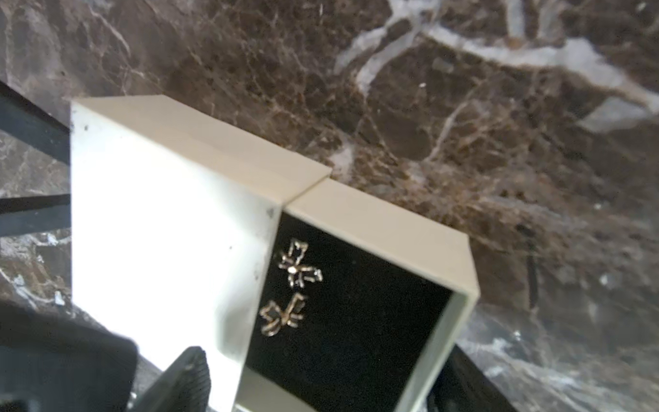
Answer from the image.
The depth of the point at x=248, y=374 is 5 in.
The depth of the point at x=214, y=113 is 5 in.
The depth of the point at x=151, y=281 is 4 in.
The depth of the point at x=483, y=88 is 4 in.
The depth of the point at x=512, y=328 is 4 in.
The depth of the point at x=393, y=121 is 4 in.
